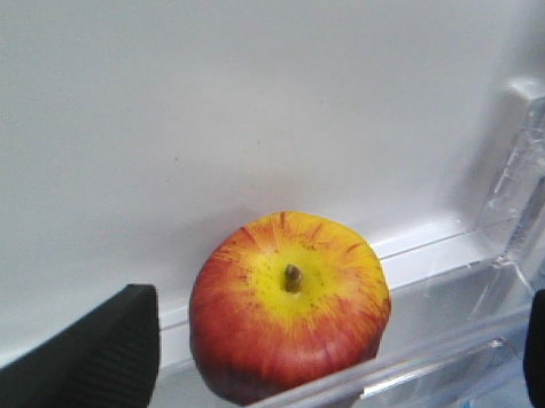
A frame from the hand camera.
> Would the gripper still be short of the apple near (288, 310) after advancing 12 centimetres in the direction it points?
no
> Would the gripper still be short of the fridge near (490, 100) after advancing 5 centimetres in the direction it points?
yes
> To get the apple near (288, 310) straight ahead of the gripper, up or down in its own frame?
Move down.
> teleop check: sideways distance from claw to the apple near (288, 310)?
Approximately 1.8 centimetres left.
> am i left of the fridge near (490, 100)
yes
